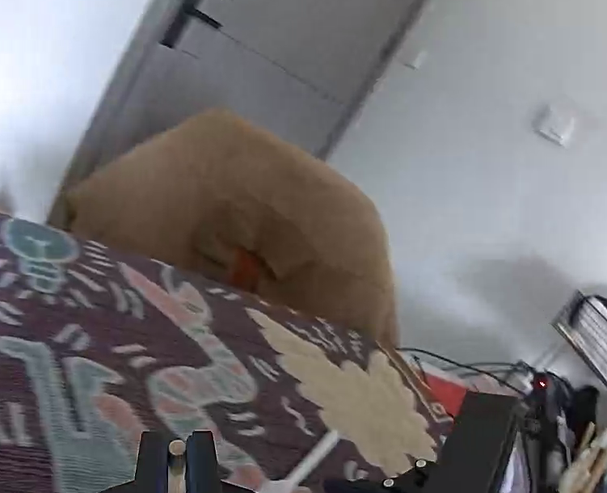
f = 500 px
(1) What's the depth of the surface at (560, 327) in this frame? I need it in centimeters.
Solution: Somewhere near 92.5 cm.
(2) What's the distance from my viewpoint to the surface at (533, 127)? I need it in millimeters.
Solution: Maybe 1287 mm.
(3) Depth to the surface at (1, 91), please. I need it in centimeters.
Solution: The surface at (1, 91) sits about 134.6 cm away.
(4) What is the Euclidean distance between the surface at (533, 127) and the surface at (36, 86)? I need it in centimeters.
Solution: approx 150.9 cm
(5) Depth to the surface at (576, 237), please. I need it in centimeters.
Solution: About 110.1 cm.
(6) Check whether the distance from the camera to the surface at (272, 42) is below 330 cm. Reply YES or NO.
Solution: YES
